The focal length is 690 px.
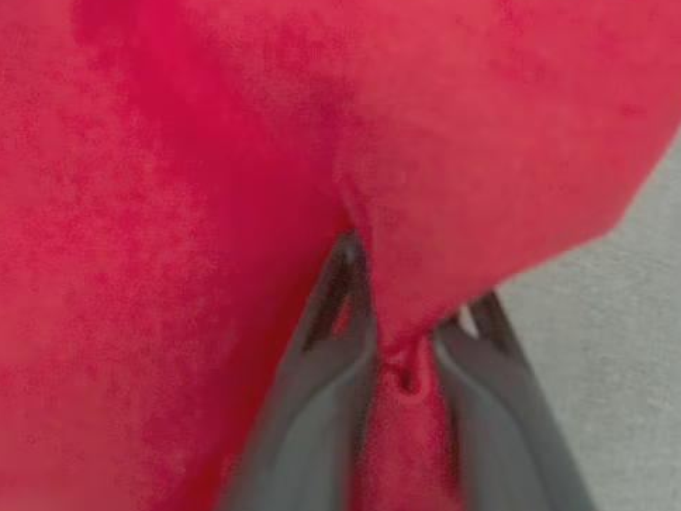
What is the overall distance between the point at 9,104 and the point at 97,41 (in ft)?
0.07

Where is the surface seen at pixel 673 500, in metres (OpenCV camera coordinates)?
(0.111, 0.082, 0.225)

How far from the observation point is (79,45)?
0.14 m

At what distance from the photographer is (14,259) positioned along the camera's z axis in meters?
0.14

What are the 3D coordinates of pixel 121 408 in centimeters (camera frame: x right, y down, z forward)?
(-4.5, 3.1, 14.6)

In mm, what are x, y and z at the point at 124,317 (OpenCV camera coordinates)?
(-45, 12, 147)

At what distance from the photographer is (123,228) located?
0.15m

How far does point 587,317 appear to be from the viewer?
0.21 metres

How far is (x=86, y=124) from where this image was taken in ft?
0.48

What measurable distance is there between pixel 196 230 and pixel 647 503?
17.4cm

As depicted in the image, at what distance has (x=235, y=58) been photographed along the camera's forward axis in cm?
13.8

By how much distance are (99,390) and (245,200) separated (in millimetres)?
49

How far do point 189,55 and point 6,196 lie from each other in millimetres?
47

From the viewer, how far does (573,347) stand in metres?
0.21

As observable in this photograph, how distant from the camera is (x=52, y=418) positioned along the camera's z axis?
148 millimetres

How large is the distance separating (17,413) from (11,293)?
25mm

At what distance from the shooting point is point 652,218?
22.5 cm

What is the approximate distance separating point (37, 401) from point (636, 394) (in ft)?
0.58
